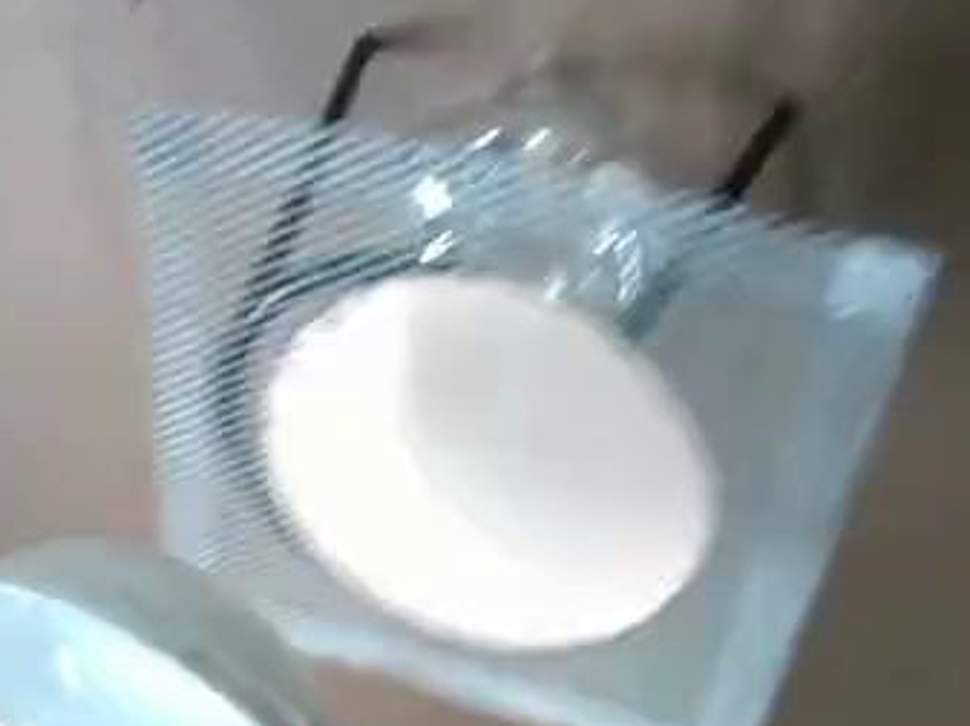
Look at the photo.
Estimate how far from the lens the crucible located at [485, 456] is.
20.0 centimeters.

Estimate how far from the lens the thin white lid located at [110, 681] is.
16.7 centimeters.

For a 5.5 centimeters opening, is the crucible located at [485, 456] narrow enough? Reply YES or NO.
NO.

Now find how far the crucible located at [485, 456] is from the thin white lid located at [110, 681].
7.5 centimeters.

